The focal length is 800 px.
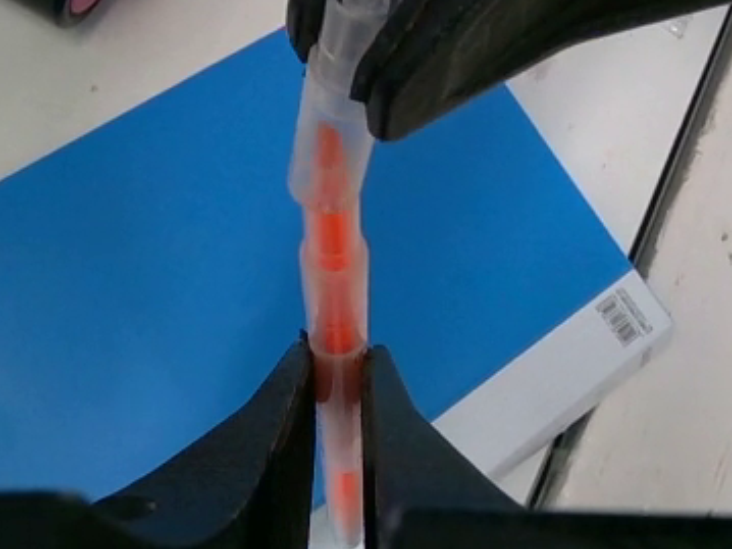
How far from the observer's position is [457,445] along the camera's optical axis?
0.38m

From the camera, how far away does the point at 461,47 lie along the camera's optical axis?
0.08 m

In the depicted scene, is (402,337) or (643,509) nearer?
(402,337)

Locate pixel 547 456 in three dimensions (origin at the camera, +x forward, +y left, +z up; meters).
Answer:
(0.411, -0.093, -0.093)

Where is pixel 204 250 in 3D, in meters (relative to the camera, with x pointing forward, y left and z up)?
(0.367, 0.074, 0.011)

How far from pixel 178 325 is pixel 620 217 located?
0.24 meters

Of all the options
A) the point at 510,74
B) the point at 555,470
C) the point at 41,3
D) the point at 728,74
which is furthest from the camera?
the point at 728,74

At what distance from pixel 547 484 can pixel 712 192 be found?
190 mm

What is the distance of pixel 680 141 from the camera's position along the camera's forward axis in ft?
1.50

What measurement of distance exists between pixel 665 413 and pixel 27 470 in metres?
0.32

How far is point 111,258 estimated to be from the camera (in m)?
0.36

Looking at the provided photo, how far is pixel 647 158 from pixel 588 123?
0.133 feet

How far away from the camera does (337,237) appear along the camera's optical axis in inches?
4.68

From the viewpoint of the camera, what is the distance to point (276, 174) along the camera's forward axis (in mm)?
380

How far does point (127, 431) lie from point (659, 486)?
0.27 m

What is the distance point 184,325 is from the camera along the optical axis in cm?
35.9

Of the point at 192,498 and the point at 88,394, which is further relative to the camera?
the point at 88,394

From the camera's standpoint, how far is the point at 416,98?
0.09m

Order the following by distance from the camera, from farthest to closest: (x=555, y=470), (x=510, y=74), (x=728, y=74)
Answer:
1. (x=728, y=74)
2. (x=555, y=470)
3. (x=510, y=74)

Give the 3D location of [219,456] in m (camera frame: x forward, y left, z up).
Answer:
(0.092, 0.017, -0.021)

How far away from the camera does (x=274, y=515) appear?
0.07m

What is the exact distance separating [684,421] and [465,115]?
203mm

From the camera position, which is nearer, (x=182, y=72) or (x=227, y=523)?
(x=227, y=523)
